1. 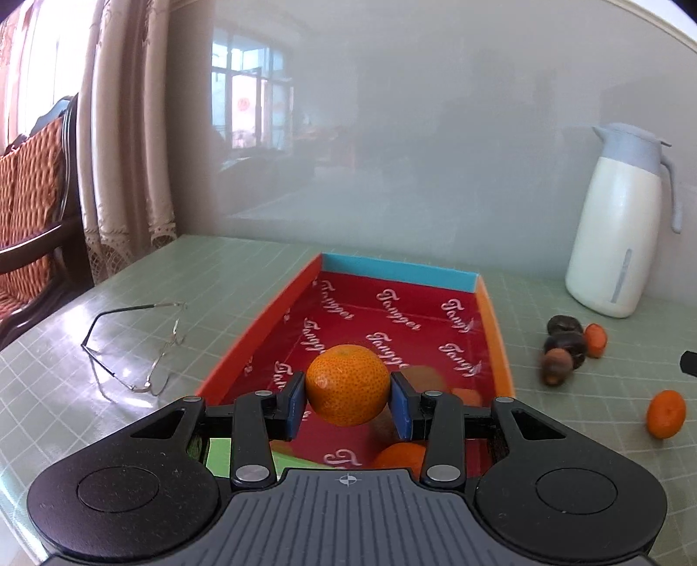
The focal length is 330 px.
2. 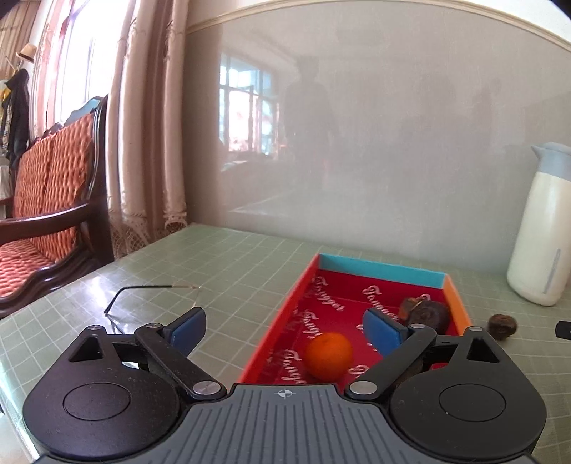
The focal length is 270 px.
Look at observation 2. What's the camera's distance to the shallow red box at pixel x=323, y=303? 31.4 cm
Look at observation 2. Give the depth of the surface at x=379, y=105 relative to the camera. 42.0 cm
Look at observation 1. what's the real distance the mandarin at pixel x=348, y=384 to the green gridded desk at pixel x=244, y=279 31.7 cm
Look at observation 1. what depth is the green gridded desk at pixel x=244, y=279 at 40.0 cm
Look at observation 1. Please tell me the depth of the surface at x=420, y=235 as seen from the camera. 51.1 cm
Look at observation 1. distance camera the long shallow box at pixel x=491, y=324 22.9 cm
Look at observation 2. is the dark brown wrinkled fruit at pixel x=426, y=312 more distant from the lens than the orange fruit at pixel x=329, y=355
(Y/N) Y
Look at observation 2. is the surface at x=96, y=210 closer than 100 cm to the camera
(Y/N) Y
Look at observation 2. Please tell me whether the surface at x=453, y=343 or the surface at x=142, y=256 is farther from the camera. the surface at x=142, y=256
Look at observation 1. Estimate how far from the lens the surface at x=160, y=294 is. 35.3 cm
